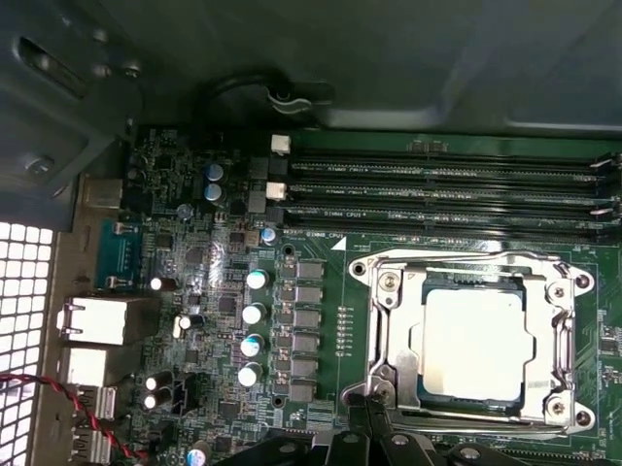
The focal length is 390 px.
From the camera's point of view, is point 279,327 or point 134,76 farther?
point 279,327

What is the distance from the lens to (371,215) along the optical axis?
0.17 meters

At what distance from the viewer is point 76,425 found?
0.16m

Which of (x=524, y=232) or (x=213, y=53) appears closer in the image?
(x=213, y=53)

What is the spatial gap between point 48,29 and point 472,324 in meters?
0.17

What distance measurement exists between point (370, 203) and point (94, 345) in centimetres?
12.7

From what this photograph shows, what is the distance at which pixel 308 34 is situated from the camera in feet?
0.38

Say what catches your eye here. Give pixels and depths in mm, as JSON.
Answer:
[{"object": "closed cover", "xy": [389, 330], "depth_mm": 162}, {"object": "chip", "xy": [473, 341], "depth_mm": 156}, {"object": "board", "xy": [234, 320], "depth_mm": 173}]

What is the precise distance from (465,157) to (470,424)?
11.3cm

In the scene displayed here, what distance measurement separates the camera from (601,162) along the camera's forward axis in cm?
16.0

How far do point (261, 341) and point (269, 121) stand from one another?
97 mm

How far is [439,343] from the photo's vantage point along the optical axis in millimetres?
157

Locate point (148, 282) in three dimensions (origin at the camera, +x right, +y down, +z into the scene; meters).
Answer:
(-0.075, 0.021, 0.177)

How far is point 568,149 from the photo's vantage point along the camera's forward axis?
0.17m

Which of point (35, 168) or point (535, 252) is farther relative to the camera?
point (535, 252)

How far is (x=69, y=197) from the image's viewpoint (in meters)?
0.15

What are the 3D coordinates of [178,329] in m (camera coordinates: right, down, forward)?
(-0.059, 0.041, 0.172)

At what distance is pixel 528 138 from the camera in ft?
0.55
